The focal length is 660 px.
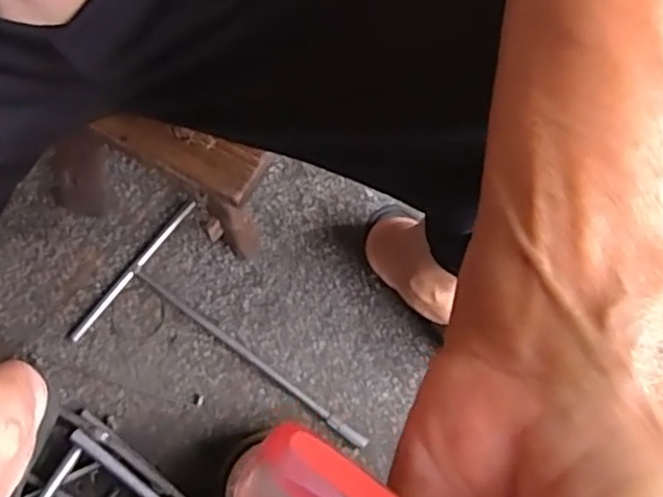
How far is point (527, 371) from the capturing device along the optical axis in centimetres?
15.2

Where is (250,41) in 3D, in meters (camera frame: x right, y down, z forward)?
(-0.045, -0.115, 0.364)

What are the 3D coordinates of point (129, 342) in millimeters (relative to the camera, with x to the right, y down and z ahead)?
(-197, 93, 639)

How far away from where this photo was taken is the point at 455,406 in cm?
15.8

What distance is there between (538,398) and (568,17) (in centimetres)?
10.4

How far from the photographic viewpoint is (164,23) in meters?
0.359

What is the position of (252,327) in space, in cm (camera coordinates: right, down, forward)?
(-7.8, 7.8, 64.8)

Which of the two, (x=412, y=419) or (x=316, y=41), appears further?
(x=316, y=41)

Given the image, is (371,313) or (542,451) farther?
(371,313)

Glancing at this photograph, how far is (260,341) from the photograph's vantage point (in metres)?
0.644

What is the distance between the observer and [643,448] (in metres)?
0.137

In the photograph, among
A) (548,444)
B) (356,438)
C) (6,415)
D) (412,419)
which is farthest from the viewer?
(356,438)

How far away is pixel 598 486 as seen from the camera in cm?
13.5

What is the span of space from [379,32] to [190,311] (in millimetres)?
397

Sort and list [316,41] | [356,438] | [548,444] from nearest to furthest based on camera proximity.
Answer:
[548,444] → [316,41] → [356,438]

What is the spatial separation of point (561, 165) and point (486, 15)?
0.157 metres

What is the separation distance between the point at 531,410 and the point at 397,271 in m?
0.417

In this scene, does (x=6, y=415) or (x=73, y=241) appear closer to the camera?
(x=6, y=415)

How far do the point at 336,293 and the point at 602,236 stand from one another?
50.8cm

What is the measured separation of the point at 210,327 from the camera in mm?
645

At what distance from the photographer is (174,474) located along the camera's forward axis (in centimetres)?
59.6

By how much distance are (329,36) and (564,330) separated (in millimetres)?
234

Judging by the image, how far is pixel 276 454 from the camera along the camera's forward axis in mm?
153
